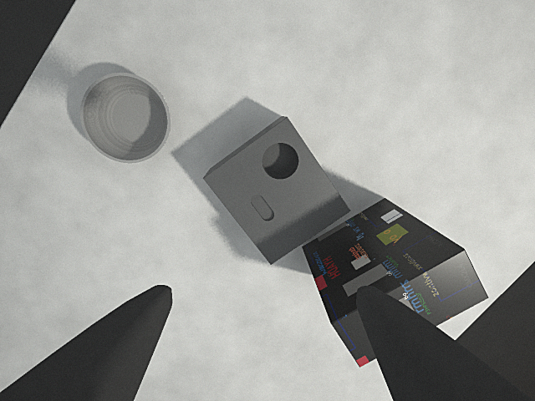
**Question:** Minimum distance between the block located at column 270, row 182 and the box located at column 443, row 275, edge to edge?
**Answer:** 2.5cm

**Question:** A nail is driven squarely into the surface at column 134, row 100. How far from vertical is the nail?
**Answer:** 0 degrees

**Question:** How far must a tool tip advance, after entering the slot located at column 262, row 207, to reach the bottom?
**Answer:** 0.3cm

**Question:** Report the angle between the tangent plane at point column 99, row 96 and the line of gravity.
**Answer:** 24 degrees

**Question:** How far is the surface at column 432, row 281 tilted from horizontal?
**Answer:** 0 degrees

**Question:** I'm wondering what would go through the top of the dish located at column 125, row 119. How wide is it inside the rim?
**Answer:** 7.5cm

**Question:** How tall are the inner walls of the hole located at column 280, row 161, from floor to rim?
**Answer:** 2.4cm

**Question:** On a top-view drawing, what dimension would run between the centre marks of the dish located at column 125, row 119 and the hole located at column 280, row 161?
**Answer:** 14.4cm

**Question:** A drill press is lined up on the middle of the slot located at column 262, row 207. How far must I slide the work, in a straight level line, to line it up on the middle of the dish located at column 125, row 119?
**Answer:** 14.7cm

